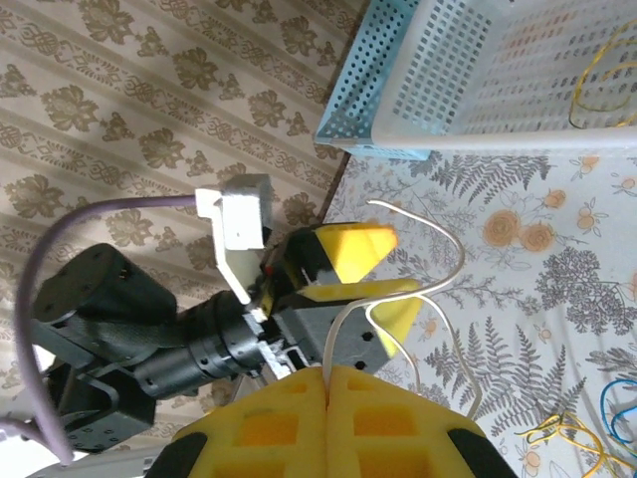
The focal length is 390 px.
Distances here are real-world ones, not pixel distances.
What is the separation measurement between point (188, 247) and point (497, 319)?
1.692 ft

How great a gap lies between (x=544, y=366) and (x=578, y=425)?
47 millimetres

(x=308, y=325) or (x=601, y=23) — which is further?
(x=601, y=23)

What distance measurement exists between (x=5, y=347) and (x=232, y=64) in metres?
0.541

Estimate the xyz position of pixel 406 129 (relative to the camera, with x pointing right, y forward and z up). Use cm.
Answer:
(10.2, 46.5, 13.0)

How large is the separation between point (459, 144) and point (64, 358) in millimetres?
335

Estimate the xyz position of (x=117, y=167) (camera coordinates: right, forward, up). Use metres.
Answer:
(-0.322, 0.611, 0.112)

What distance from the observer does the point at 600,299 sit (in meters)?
0.304

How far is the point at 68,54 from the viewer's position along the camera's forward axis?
55.1 centimetres

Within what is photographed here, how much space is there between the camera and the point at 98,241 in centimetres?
62.1

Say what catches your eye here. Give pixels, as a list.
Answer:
- pale cable [463,261]

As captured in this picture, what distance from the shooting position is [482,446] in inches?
2.30

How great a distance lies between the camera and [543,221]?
0.363 metres

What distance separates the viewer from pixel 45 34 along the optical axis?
1.757 ft

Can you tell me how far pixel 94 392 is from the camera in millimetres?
257

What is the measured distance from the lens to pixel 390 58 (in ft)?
2.228

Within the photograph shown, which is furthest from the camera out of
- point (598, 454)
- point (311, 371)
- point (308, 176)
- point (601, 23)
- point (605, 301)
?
point (308, 176)

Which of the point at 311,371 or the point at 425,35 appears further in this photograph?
the point at 425,35
